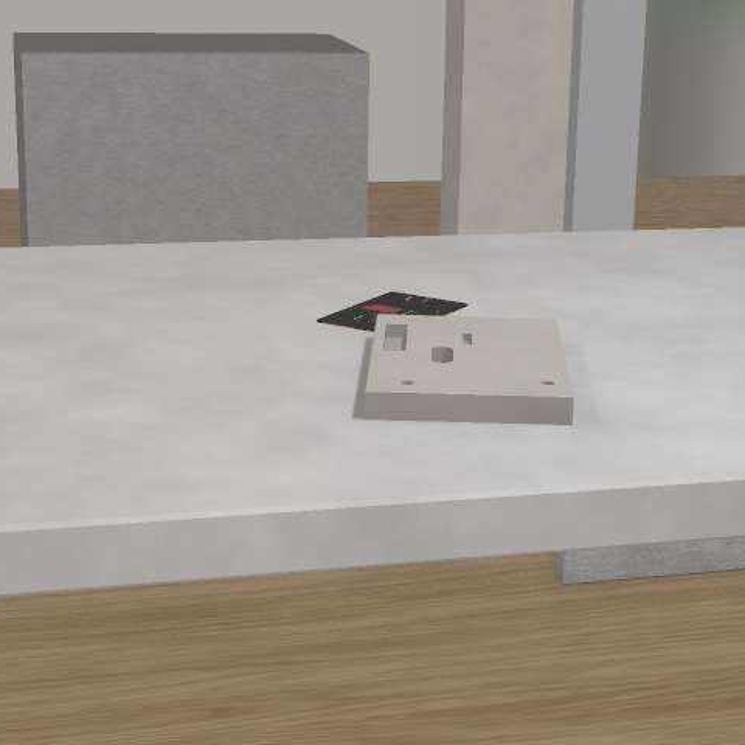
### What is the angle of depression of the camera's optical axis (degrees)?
16

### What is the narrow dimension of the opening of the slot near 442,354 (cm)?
1

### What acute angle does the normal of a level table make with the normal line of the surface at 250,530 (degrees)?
90

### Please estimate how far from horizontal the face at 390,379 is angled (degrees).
0

